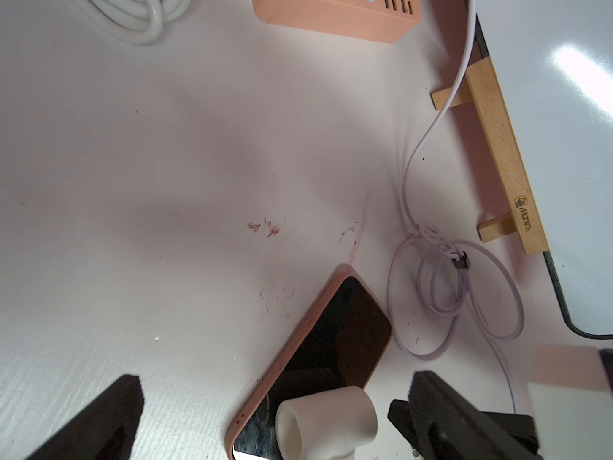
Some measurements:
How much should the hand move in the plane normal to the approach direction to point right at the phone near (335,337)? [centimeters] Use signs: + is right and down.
4.6, 8.7
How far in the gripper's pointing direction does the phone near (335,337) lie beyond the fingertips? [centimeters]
10.0
